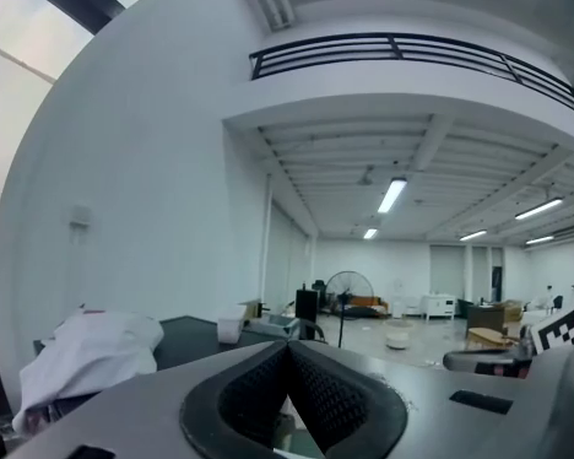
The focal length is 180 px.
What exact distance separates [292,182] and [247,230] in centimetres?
157.0

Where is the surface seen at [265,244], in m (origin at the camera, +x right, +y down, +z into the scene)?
(-0.282, 0.200, 2.422)

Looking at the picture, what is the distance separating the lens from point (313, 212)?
15.702 feet

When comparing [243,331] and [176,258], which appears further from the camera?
[176,258]

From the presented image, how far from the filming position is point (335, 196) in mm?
3727

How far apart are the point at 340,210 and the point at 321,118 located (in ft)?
9.469

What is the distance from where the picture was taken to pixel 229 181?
169.2cm

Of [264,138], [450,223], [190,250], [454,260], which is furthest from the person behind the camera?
[454,260]

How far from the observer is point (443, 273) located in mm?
4915

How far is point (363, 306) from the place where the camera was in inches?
211.05

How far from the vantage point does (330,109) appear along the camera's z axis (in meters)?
1.400

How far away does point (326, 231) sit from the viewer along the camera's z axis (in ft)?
19.120

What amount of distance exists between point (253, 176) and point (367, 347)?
347.2 centimetres

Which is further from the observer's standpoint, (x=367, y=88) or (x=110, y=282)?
(x=367, y=88)

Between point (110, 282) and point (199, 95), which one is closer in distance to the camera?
point (110, 282)

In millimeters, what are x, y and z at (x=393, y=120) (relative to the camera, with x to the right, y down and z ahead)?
(1086, -1142, 1661)

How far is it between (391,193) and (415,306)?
15.159ft

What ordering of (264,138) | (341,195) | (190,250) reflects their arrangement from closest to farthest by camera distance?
(190,250)
(264,138)
(341,195)

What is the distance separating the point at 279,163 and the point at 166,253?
208.5 cm

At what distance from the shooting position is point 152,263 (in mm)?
915

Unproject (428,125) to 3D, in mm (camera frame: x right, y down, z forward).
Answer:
(1464, -1114, 1562)

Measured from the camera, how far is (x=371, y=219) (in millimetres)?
4871

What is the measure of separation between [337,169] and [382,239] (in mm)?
3820
